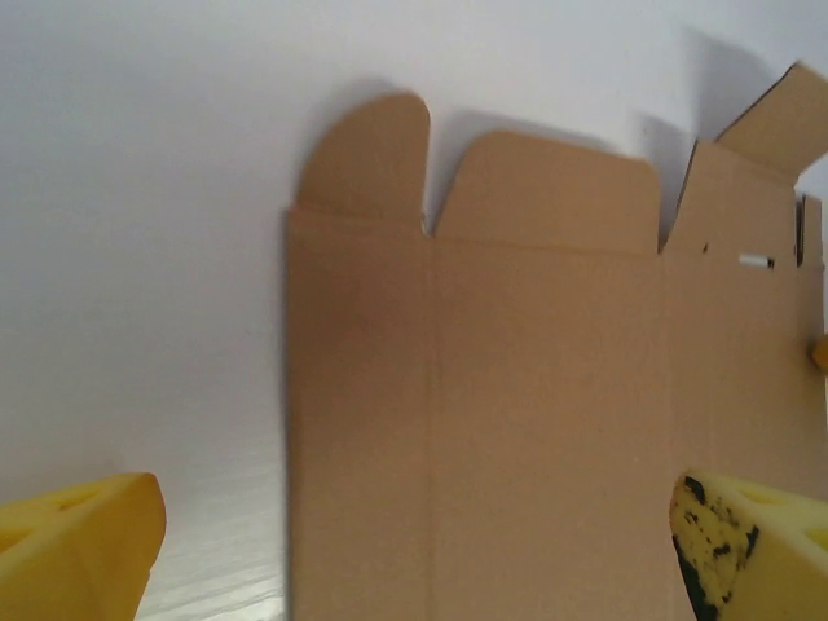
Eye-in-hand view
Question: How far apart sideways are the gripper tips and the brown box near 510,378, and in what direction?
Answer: From here, 2.8 cm to the right.

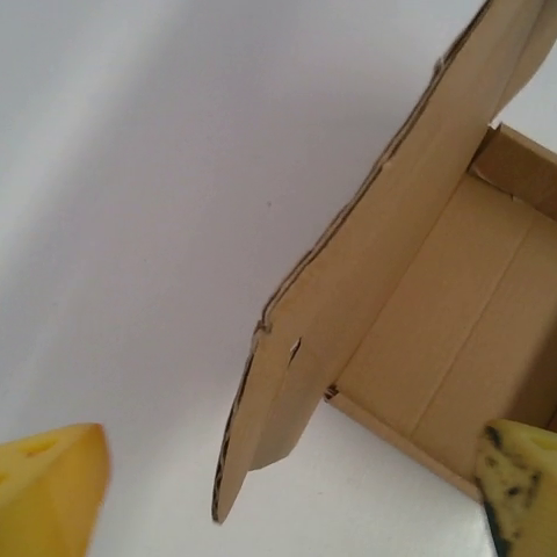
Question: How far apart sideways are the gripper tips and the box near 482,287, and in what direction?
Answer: From here, 9.9 cm to the right.

